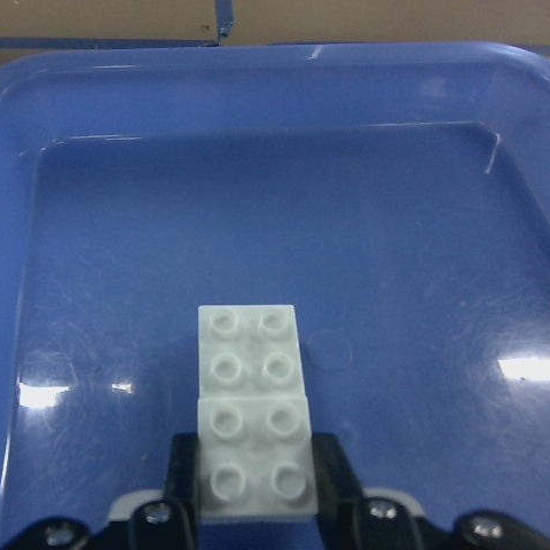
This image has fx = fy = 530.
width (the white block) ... 31 millimetres
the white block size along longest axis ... 65 millimetres
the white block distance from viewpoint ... 143 millimetres
